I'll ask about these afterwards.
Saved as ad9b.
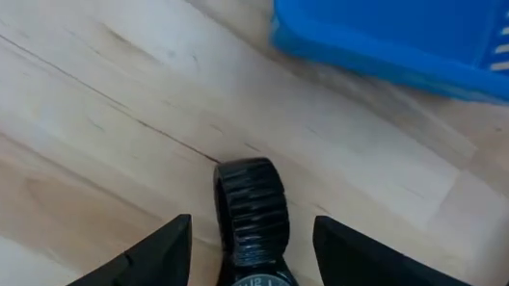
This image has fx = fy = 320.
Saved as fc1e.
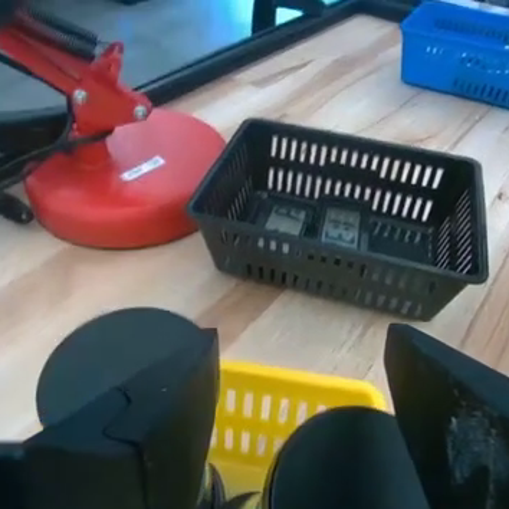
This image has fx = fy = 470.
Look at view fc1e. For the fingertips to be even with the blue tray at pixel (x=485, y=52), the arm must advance 0.390 metres.
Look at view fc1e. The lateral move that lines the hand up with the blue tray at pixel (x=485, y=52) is 0.200 metres right.
